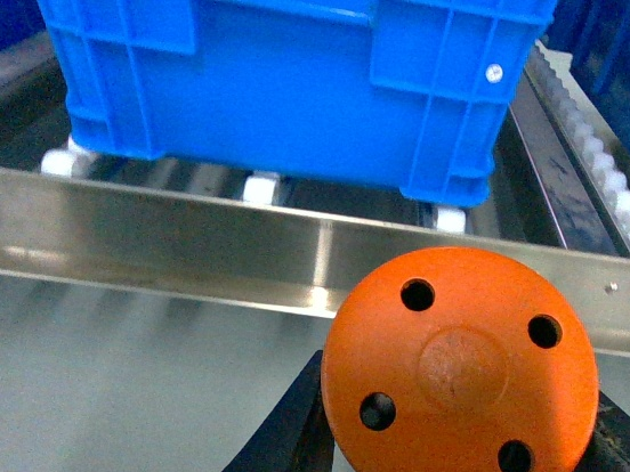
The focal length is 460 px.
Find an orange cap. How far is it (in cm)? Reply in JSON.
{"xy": [459, 382], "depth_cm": 7.0}
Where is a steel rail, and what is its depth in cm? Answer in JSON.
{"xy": [172, 244], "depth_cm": 29.2}
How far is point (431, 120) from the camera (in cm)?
29.9
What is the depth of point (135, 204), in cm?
27.5
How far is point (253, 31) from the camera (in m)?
0.264
